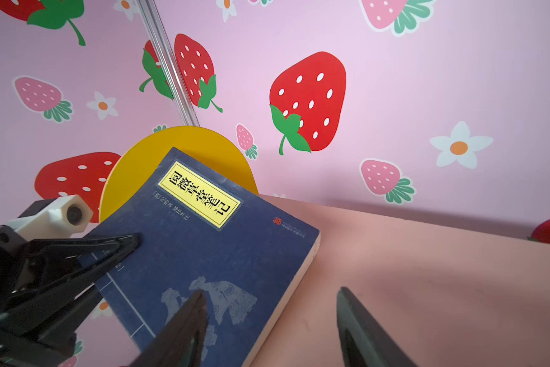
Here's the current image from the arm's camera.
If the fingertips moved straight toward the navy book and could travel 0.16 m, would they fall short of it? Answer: No.
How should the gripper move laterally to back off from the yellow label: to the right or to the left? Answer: Right.
